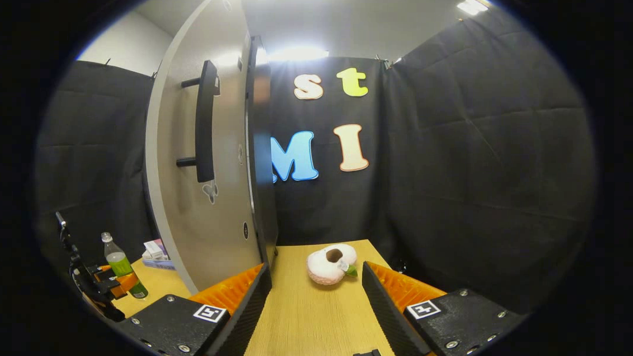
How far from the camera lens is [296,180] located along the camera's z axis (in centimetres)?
99.2

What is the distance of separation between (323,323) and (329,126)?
3.337 feet

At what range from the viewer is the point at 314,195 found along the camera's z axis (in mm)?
995

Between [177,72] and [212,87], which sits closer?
[177,72]

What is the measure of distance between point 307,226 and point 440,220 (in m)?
0.68

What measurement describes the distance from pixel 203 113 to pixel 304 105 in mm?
984

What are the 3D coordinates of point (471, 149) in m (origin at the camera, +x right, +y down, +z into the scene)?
(0.602, -0.131, 0.535)

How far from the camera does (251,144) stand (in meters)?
0.42

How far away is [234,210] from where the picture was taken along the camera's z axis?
1.009 ft

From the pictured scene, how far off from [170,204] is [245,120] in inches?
14.17

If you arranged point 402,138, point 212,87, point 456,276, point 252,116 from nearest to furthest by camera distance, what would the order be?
point 212,87, point 252,116, point 456,276, point 402,138

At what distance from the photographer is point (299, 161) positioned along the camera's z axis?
0.99m

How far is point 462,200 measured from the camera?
57.2 centimetres

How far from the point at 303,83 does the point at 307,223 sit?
3.153 feet

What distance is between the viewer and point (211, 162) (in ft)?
0.52

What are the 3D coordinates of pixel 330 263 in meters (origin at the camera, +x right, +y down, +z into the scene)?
(0.047, 0.325, 0.563)

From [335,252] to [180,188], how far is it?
0.60 metres

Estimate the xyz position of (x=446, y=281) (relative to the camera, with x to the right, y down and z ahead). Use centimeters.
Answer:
(57.4, 50.8, 54.8)

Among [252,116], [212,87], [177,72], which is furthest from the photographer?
[252,116]

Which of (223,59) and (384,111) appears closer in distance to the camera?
(223,59)

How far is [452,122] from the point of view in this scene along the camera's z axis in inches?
24.29

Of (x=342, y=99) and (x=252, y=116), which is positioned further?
(x=342, y=99)

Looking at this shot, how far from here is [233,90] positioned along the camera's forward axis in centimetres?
31.5
